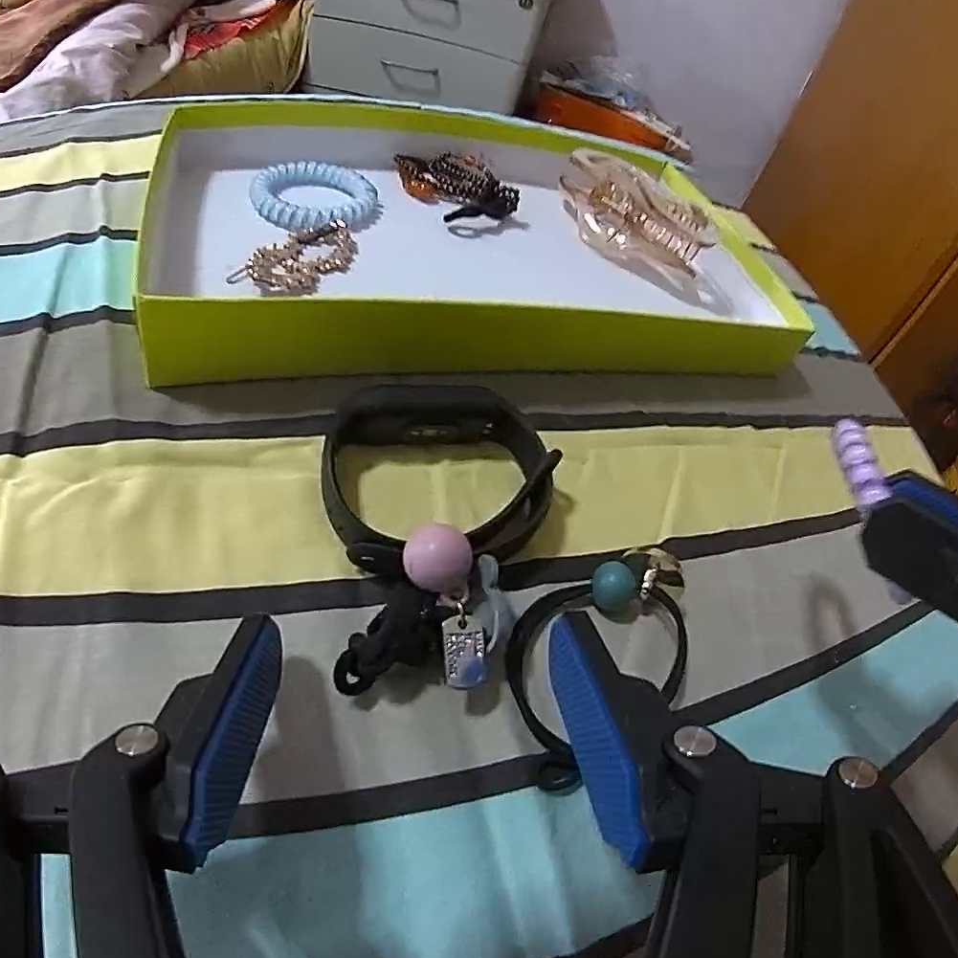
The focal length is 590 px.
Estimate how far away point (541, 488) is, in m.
0.155
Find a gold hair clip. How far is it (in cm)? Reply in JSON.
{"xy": [300, 260], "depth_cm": 20.4}
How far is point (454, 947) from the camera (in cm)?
9.6
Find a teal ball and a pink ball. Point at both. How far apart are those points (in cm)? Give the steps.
Teal ball: at (613, 583), depth: about 14.6 cm
Pink ball: at (437, 557), depth: about 12.3 cm
Gap across the image: about 4.9 cm
Depth gap = 14.6 - 12.3 = 2.3 cm
Straight-line distance = sqrt(gap across the image^2 + depth gap^2) = sqrt(4.9^2 + 2.3^2) = 5.4 cm
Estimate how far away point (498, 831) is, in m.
0.114
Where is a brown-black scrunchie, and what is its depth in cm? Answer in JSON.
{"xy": [459, 182], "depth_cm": 25.1}
